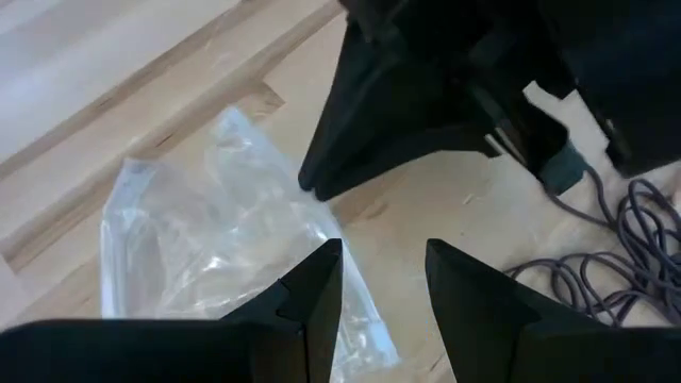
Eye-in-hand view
Q: If I'm looking through this camera, how far away is the spot at x=587, y=131?
A: 22.9 cm
Q: If I'm looking through this camera, how far away is the spot at x=134, y=134?
A: 21.4 cm
Q: If I'm looking through this camera, how far away is the spot at x=389, y=54?
A: 11.3 cm
Q: If I'm looking through this camera, how far away is the spot at x=6, y=146?
A: 20.7 cm
Q: If I'm looking through this camera, how far away is the spot at x=165, y=250?
A: 19.4 cm
Q: If I'm looking through this camera, how far away is the spot at x=220, y=18?
A: 24.3 cm
